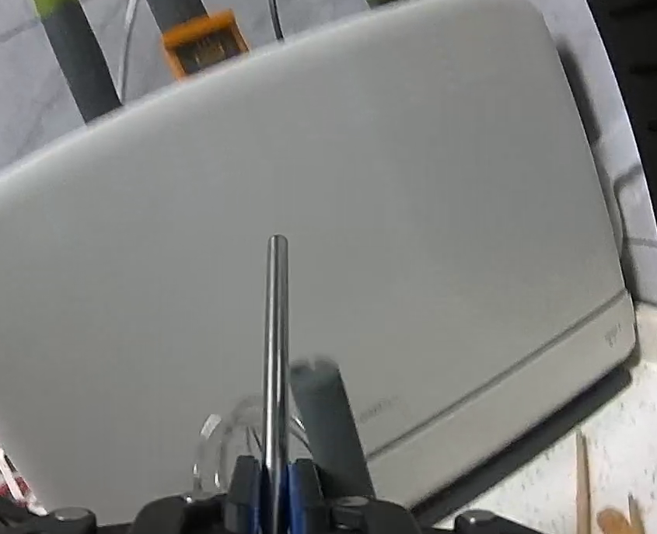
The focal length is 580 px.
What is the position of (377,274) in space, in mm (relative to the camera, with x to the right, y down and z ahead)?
(25, 4, 292)

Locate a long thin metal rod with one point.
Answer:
[276, 356]

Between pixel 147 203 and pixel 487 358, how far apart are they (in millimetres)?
203

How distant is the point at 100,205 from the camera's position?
243mm

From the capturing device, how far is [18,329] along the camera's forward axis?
23.3 cm

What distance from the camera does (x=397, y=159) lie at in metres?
0.289

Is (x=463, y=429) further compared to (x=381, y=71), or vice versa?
(x=463, y=429)

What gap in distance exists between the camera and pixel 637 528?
0.798 ft

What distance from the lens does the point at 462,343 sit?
315 millimetres

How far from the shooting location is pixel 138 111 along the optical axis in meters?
0.249

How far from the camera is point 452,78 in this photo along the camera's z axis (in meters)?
0.295

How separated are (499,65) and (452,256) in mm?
112

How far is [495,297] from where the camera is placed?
1.049 ft

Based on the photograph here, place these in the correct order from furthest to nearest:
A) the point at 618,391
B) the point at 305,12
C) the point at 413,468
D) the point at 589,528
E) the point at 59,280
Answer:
the point at 305,12 → the point at 618,391 → the point at 413,468 → the point at 589,528 → the point at 59,280

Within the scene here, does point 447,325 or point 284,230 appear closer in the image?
point 284,230

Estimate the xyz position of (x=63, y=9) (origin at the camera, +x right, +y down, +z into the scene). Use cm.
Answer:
(-14.1, -14.7, 27.6)

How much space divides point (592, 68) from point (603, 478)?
245 mm

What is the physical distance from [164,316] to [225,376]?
1.63 inches
